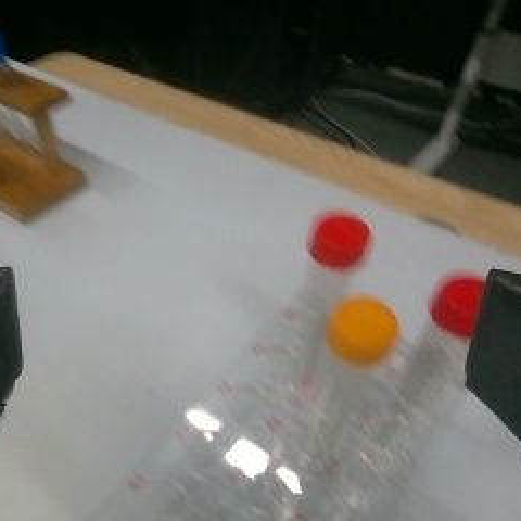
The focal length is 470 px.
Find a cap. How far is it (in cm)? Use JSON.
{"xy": [363, 335], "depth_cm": 14.3}
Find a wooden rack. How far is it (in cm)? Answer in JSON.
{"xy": [14, 170], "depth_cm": 39.7}
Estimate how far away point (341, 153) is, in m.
0.478
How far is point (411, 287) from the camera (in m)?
0.321
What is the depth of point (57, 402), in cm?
26.0
